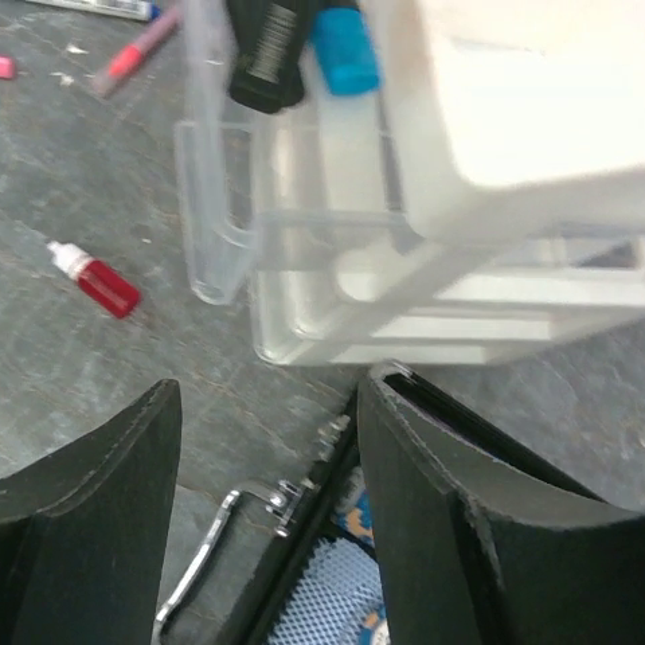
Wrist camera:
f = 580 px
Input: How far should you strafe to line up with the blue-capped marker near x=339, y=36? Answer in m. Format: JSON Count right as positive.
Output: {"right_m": 0.028}
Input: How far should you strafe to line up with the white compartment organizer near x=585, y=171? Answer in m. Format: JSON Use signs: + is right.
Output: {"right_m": 0.077}
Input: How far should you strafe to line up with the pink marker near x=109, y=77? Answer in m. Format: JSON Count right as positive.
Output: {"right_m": -0.109}
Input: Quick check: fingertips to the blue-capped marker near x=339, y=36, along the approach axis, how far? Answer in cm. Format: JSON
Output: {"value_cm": 16.3}
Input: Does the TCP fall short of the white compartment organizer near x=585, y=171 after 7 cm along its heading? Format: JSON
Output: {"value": false}
